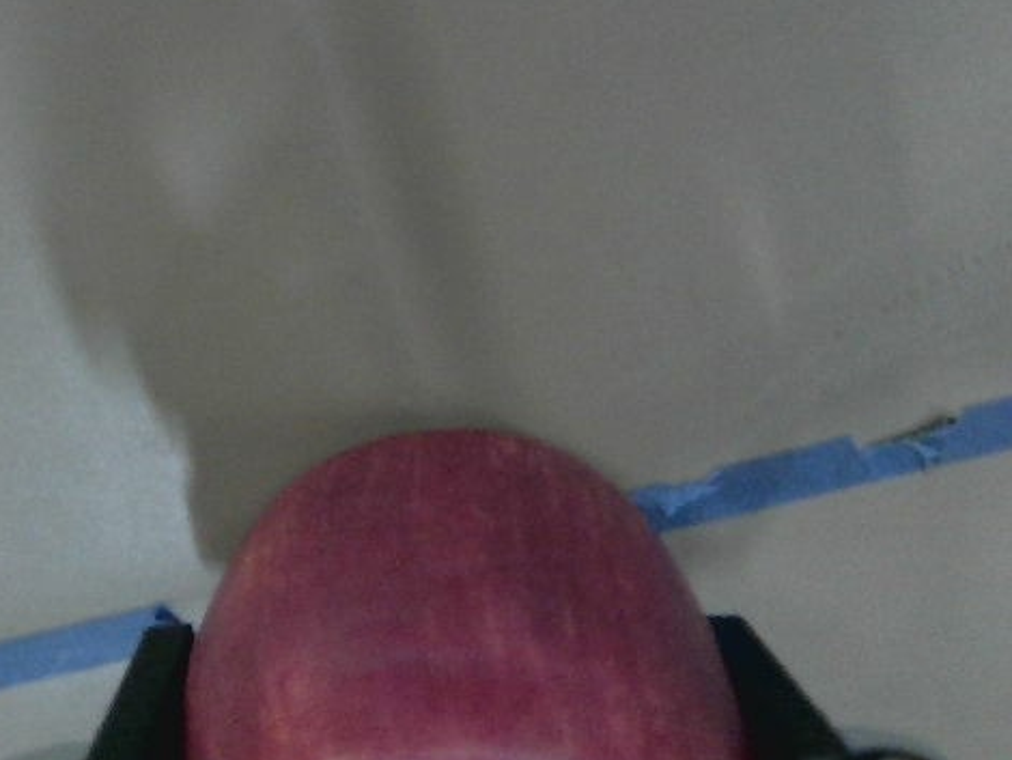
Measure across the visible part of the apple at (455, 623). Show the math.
True span: about 6.9 cm
Edge pixels: (203, 623), (707, 623)
Span in pixels = 707 - 203 = 504 px
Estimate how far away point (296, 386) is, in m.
0.15
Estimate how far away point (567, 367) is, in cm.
14.5
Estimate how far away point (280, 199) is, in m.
0.13
